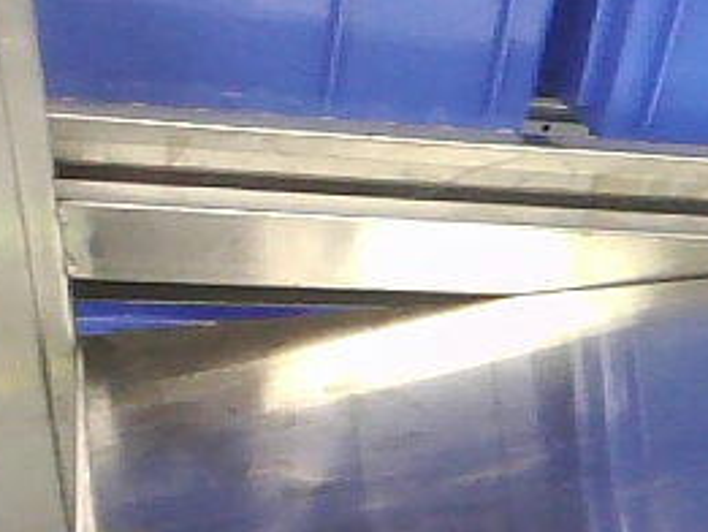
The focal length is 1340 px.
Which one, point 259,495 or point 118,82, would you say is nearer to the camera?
point 259,495

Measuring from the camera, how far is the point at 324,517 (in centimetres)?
52.9

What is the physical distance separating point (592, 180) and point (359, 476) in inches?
10.42

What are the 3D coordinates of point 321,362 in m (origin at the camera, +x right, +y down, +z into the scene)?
(-0.015, 0.046, 0.636)

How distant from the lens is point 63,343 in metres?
0.652

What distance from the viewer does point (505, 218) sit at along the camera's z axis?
2.304 ft

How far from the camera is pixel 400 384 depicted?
61.9 cm

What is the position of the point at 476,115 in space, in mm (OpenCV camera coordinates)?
(74, -91, 811)

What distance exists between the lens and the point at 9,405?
0.658 metres

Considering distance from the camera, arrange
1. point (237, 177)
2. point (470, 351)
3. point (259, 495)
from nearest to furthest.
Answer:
point (259, 495) < point (470, 351) < point (237, 177)

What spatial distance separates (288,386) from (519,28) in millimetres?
288

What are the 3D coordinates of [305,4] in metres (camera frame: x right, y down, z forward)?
(-0.026, -0.145, 0.757)

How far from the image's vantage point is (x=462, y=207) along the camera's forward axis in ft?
2.302

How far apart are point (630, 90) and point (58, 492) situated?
388mm

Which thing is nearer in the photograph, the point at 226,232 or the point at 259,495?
the point at 259,495

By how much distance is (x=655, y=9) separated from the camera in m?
0.757

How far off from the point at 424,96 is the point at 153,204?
0.705ft

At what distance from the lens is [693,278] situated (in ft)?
2.380

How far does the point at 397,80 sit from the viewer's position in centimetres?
79.0

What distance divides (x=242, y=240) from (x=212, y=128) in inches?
2.43

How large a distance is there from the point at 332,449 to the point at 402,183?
0.655 ft

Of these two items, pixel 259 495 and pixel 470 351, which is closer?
pixel 259 495

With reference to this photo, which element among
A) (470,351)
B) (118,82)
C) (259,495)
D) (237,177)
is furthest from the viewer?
(118,82)
